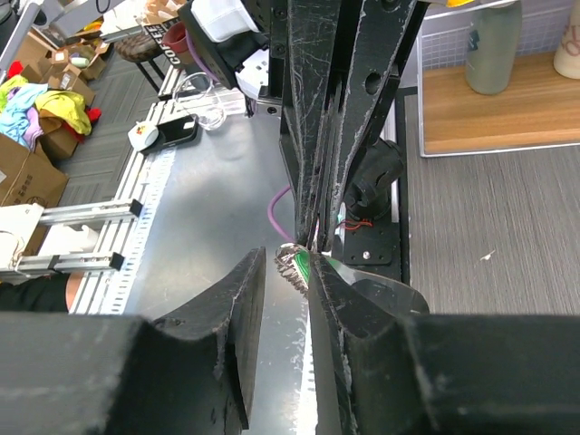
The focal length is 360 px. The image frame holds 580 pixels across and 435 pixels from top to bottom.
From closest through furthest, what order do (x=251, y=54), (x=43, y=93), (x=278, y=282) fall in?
(x=251, y=54), (x=278, y=282), (x=43, y=93)

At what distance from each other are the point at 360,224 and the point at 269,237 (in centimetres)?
15.1

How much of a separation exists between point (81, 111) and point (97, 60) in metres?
0.73

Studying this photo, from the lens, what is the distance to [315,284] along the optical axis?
0.11 meters

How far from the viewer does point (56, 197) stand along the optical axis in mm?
2128

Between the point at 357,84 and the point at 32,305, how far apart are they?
0.85 metres

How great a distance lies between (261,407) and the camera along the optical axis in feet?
1.53

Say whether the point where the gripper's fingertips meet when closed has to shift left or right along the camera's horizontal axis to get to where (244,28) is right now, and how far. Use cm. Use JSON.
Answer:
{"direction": "left", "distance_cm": 4.9}

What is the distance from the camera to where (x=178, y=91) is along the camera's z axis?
0.85 m

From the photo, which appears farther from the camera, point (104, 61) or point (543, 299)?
point (104, 61)

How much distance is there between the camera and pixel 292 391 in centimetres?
46.5

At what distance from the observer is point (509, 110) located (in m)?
0.55

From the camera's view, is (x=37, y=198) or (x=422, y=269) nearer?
(x=422, y=269)

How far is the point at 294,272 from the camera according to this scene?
7.07 inches

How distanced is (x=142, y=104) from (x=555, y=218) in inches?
96.07

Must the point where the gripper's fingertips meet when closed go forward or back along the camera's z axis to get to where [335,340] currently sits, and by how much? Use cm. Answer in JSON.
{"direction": "back", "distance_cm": 8.8}

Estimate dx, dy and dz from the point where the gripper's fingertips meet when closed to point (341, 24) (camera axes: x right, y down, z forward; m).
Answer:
(0.024, -0.100, 0.001)

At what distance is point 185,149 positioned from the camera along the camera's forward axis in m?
0.77

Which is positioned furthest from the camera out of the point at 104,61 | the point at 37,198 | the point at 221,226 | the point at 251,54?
the point at 104,61

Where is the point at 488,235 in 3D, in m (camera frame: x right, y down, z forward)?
(0.268, 0.025, 0.481)

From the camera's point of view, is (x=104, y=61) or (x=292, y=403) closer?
(x=292, y=403)

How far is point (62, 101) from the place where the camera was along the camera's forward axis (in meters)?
2.24

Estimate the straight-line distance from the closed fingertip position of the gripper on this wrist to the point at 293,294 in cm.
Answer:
39.1

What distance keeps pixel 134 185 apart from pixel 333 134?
0.70 metres

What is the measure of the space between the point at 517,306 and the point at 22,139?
2609 mm

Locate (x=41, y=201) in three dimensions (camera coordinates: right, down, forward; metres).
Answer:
(-1.445, -0.090, 2.029)

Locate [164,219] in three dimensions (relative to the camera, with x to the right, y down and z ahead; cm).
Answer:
(-24.6, 0.5, 68.6)
